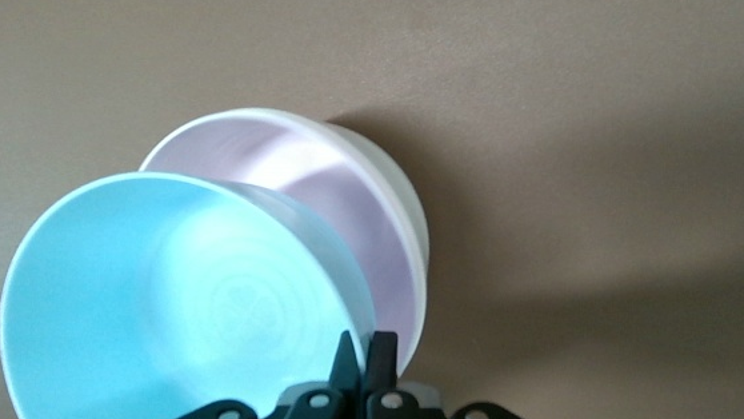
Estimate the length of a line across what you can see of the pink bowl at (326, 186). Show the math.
Real size ≈ 12.3 cm
Edge pixels: (204, 116), (425, 285)
Size in the image = √((425 − 204)² + (285 − 116)²) = 278 px
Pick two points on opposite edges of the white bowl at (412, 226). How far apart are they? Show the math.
Real size ≈ 12.3 cm
Edge pixels: (204, 116), (426, 287)
Size in the image = √((426 − 204)² + (287 − 116)²) = 280 px
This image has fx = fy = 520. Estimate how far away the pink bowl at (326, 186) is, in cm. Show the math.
Depth = focal length × real size ÷ size in the image = 520 × 12.3 ÷ 278 = 23.0 cm
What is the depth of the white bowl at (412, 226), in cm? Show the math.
Depth = focal length × real size ÷ size in the image = 520 × 12.3 ÷ 280 = 22.8 cm
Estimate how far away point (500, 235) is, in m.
0.209
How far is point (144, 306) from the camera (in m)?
0.188
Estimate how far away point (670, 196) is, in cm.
18.7
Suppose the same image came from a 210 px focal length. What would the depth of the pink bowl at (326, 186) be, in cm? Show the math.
Depth = focal length × real size ÷ size in the image = 210 × 12.3 ÷ 278 = 9.3 cm
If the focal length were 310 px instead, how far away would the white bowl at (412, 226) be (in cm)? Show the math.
Depth = focal length × real size ÷ size in the image = 310 × 12.3 ÷ 280 = 13.6 cm
